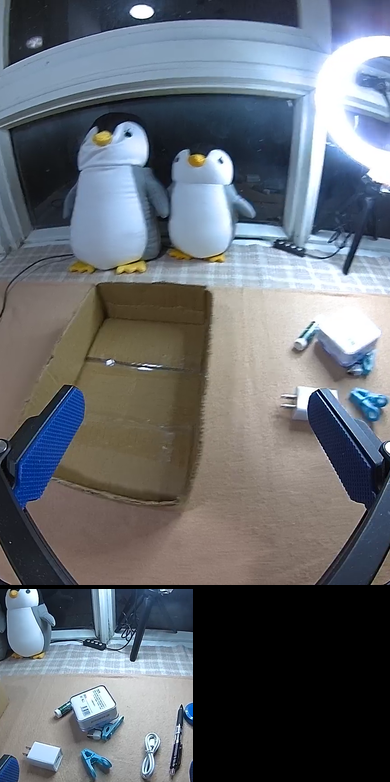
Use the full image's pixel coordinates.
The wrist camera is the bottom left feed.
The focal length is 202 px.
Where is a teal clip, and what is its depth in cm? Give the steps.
Pixel: (94, 762)
Edge pixels: (84, 767), (102, 756)
Size in the image = sqrt((102 - 84)**2 + (767 - 756)**2) = 21 px
True size ~ 3.2 cm
Distance from the camera = focal length * true size / size in the image = 202 * 3.2 / 21 = 30.8 cm
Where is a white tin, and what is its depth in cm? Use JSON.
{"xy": [94, 712], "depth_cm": 32.7}
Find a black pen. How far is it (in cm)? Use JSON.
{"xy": [177, 739], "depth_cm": 31.3}
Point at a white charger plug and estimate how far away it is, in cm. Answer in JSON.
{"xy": [45, 756], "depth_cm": 28.8}
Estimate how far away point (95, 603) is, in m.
0.515
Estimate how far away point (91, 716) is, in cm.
32.1
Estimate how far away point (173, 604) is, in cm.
52.6
